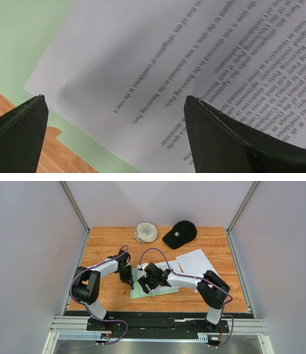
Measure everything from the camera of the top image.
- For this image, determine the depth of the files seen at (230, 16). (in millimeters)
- 155 mm
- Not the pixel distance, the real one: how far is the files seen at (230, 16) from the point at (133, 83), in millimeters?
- 67 mm
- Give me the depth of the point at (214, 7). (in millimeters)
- 154 mm
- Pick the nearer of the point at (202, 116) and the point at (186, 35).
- The point at (202, 116)
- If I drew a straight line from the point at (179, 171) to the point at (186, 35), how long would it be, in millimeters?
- 90 mm
